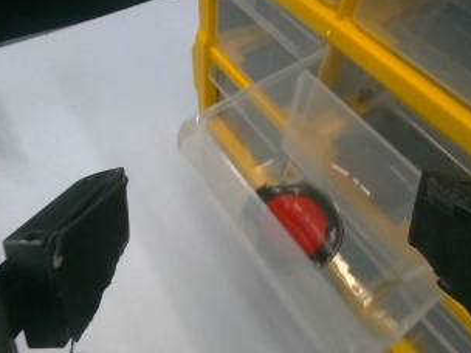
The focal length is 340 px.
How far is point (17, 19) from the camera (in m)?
0.49
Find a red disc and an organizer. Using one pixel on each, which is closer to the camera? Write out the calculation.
Red disc: at (296, 209), depth ≈ 21.1 cm
Organizer: at (369, 102), depth ≈ 19.1 cm
Compare the depths: 19.1 < 21.1
Closer: organizer
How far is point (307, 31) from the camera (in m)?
0.19
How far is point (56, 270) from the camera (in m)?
0.06
